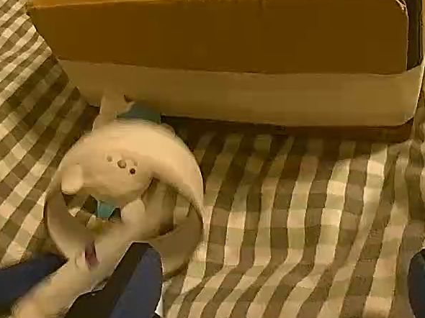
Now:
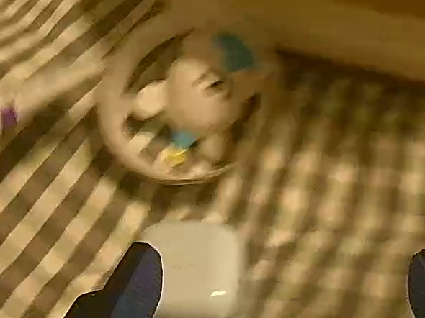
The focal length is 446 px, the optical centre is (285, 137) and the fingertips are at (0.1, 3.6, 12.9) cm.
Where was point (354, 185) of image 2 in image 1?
[245, 230]
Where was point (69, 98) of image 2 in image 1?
[7, 185]
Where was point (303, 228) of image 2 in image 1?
[205, 273]
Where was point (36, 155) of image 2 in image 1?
out of view
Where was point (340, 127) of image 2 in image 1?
[234, 180]
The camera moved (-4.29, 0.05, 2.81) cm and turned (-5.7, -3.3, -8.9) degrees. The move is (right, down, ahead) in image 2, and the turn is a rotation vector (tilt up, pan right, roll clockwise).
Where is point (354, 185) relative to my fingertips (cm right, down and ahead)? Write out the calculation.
Same point in image 1: (245, 230)
Lens distortion: small
Corrected for the turn = (245, 230) rotated by (5.7, 3.3, 8.9) degrees = (261, 179)
Disparity in x = 261 - 354 = -93 px
Pixels from centre = 261 - 285 = -24 px
Depth = (focal length · move right - pixels from centre · move ahead) / disparity = (446 · (-4.29) - (-24) · 2.81) / (-93) = (-1913.34 - (-67.44)) / (-93) = -1845.9 / (-93) = 19.8 cm
Right of the camera = (x - centre x) · depth / focal length = (354 - 285) · 19.8 / 446 = 3.1 cm
Down from the camera = (y - centre y) · depth / focal length = (185 - 137) · 19.8 / 446 = 2.1 cm
Offset = (right, down, depth) - fingertips = (3.1, 2.1, 19.8) - (0.1, 3.6, 12.9) = (3.0, -1.5, 6.9) cm
Between the fingers? no
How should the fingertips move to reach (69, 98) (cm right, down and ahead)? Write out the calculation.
Same point in image 1: (7, 185)
Lens distortion: too large to triangulate
Depth by eye ≈ 21.5 cm
Right of the camera ≈ -11.4 cm
Down from the camera ≈ -2.1 cm
Offset = (right, down, depth) - fingertips = (-11.4, -2.1, 21.5) - (0.1, 3.6, 12.9) = (-11.5, -5.7, 8.6) cm
Between the fingers? no
